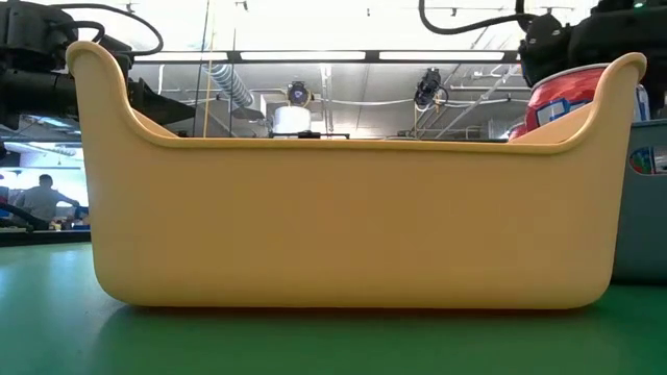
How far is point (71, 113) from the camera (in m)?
0.415
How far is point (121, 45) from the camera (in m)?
0.444
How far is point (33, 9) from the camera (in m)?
0.406
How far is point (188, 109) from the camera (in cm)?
48.4
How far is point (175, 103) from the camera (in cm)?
47.4
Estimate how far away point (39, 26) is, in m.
0.407
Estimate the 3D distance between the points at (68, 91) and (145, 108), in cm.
8.3
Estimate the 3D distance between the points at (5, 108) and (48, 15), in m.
0.125
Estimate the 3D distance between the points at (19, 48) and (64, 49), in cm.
4.4
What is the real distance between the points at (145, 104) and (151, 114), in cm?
1.7
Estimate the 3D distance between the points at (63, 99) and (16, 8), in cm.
11.9
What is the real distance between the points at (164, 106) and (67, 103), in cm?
10.6
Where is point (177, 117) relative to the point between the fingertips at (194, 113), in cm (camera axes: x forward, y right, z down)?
-2.0, -1.5, 1.0
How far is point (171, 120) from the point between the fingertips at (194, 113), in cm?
3.4
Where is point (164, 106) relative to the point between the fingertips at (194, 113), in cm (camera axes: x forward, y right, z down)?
-2.8, -3.0, -0.2
